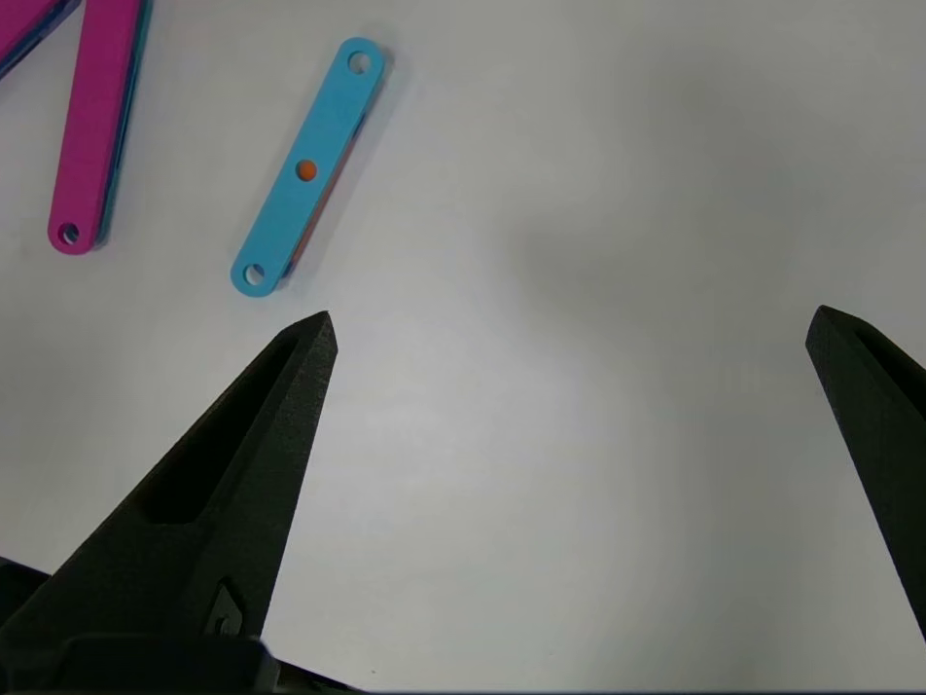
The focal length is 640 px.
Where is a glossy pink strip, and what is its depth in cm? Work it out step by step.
Position in the image: (92, 152)
Opposite edges: (66, 120), (119, 129)
Apparent span = sqrt((119 - 66)**2 + (129 - 120)**2) = 54 px
True span ~ 2.3 cm
Depth = focal length * true span / apparent span = 640 * 2.3 / 54 = 27.3 cm
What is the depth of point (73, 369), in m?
0.293
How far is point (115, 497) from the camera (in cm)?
29.9
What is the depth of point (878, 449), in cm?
10.0
